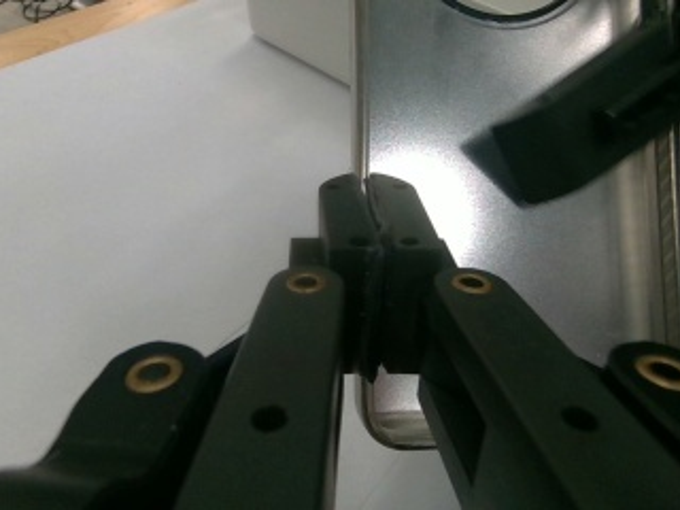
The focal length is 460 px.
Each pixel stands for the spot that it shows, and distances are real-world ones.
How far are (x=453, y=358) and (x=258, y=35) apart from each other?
0.388 metres

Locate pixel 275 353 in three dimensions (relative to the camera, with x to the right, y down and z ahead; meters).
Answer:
(-0.009, 0.013, 0.062)

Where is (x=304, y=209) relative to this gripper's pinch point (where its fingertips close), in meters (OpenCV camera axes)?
(-0.024, -0.023, 0.170)

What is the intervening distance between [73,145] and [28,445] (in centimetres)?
19.4

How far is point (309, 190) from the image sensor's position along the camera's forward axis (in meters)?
0.288

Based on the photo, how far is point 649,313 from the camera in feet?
0.495

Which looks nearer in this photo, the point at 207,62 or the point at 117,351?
the point at 117,351

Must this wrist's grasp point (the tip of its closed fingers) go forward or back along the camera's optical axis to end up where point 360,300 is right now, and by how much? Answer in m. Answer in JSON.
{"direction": "back", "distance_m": 0.019}

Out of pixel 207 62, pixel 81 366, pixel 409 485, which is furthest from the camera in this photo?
pixel 207 62

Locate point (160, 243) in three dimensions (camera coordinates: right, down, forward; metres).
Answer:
(-0.099, -0.007, 0.253)

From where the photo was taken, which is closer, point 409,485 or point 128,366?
point 128,366

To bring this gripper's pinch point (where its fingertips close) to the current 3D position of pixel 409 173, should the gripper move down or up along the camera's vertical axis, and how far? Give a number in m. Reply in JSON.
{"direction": "up", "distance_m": 0.022}

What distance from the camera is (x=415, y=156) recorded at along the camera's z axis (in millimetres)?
153

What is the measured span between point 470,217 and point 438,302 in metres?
0.083

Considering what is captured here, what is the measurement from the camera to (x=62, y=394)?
0.197 meters

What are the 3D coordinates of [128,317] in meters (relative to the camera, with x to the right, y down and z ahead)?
(-0.103, 0.031, 0.222)

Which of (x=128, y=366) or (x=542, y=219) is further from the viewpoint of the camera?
(x=542, y=219)

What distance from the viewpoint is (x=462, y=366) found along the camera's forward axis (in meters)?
0.069

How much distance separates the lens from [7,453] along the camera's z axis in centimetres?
18.0

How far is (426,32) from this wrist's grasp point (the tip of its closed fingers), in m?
0.093

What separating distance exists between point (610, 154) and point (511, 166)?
0.066 ft

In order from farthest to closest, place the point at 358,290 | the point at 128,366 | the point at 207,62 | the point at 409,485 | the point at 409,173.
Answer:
1. the point at 207,62
2. the point at 409,485
3. the point at 409,173
4. the point at 358,290
5. the point at 128,366

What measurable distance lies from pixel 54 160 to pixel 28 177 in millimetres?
19

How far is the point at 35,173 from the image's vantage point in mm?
279

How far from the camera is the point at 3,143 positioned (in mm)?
293

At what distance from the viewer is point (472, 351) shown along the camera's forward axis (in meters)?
0.065

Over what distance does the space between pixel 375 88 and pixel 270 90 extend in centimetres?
22.1
